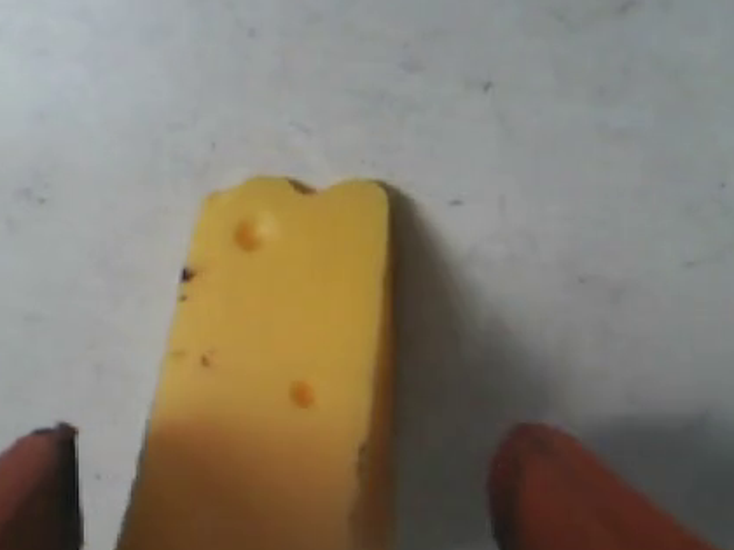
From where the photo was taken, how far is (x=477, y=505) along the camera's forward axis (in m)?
0.155

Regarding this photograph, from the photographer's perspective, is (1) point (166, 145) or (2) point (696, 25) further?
(1) point (166, 145)

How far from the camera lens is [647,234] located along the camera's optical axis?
0.135 meters

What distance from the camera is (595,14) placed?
128 millimetres

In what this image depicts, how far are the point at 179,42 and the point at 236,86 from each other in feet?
0.041

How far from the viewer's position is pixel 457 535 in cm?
15.8

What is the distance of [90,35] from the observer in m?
0.148

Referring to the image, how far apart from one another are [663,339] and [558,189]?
0.094 feet

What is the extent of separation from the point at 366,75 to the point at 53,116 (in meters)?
0.060

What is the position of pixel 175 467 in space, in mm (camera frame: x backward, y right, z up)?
(-116, -26, -26)

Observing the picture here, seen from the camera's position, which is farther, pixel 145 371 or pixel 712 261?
pixel 145 371

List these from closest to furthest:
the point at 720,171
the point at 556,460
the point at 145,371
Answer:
1. the point at 556,460
2. the point at 720,171
3. the point at 145,371

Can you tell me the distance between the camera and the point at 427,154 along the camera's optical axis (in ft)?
0.459

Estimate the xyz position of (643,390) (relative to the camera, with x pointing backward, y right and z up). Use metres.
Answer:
(-0.142, 0.044, -0.018)

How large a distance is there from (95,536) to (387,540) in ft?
0.223

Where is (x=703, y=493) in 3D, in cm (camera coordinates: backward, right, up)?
(-14.5, 5.4, -3.5)

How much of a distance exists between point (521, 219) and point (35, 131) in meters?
0.089

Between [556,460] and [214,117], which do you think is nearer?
[556,460]

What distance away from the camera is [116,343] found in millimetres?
165

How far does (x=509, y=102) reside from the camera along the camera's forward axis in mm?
135

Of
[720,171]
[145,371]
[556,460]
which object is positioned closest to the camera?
[556,460]

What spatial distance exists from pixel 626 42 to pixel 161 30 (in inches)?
2.94

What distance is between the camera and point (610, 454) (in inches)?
5.77
